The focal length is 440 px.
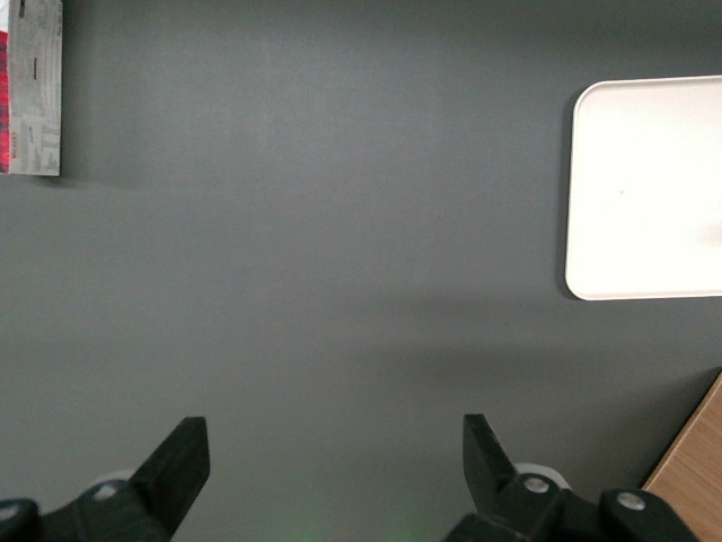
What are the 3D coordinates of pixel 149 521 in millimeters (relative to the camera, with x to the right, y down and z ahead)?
(-43, 48, 86)

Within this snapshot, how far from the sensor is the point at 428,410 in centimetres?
60.8

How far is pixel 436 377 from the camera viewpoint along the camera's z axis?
23.53 inches

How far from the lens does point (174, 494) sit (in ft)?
0.400

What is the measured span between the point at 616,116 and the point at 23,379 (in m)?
0.866

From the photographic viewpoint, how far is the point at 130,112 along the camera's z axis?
21.36 inches

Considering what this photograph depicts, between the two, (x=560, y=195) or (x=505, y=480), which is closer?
(x=505, y=480)

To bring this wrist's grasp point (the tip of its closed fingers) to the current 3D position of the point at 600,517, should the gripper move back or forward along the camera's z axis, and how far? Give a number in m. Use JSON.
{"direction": "back", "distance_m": 0.067}

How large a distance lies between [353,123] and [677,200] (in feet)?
1.352

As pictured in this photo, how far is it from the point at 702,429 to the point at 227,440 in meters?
0.636

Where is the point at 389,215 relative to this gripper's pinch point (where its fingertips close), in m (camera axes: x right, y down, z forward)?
(0.045, -0.131, 0.393)

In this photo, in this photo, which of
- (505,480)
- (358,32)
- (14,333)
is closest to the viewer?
(505,480)

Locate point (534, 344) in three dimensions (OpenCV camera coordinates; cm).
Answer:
(22.7, 9.1, 58.4)

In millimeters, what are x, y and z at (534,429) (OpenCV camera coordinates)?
(237, 213, 607)

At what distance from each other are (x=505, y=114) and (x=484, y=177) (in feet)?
0.256

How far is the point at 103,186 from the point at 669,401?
31.76 inches

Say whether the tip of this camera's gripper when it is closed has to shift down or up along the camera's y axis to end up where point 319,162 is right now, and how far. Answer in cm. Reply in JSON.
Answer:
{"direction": "up", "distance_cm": 19.6}

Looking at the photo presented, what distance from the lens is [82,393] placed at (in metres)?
0.622

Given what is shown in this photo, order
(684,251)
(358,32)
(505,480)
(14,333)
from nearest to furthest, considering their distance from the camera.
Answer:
(505,480)
(358,32)
(684,251)
(14,333)

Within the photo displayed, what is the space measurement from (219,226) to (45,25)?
0.965 ft

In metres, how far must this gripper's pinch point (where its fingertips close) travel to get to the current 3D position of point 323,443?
0.498

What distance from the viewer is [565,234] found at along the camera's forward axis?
0.554 metres

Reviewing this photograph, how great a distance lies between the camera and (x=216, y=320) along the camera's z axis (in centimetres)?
59.3

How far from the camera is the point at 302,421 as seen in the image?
0.618 metres

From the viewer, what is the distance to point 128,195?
1.848ft

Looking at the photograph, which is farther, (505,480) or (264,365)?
(264,365)

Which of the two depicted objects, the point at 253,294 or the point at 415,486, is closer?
the point at 253,294
